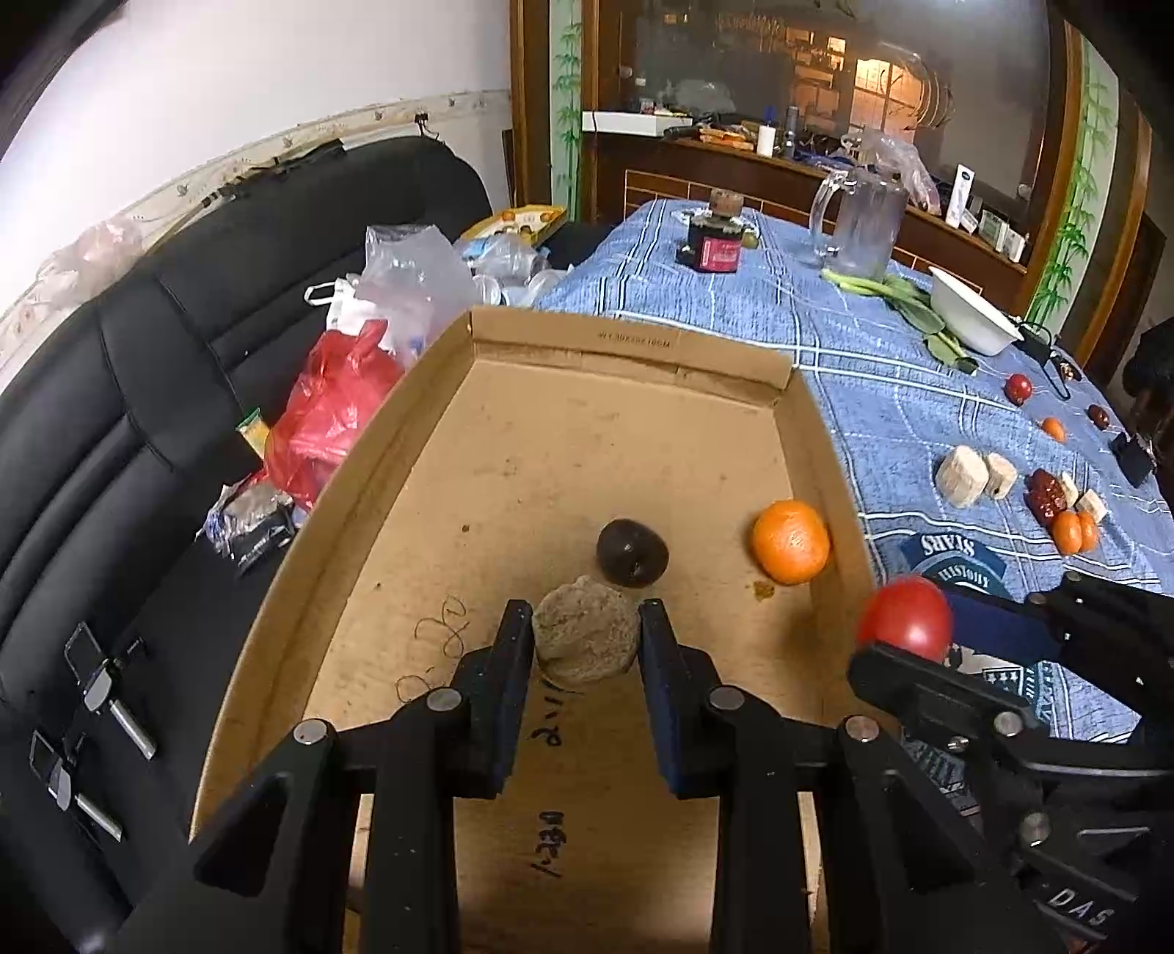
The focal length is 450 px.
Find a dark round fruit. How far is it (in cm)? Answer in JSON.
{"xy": [632, 552], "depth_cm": 16.0}
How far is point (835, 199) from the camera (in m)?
0.739
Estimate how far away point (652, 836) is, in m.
0.112
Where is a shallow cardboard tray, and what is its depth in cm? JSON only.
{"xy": [632, 353], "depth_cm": 25.6}
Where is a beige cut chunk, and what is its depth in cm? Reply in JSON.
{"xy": [585, 641], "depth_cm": 10.0}
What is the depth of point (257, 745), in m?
0.098
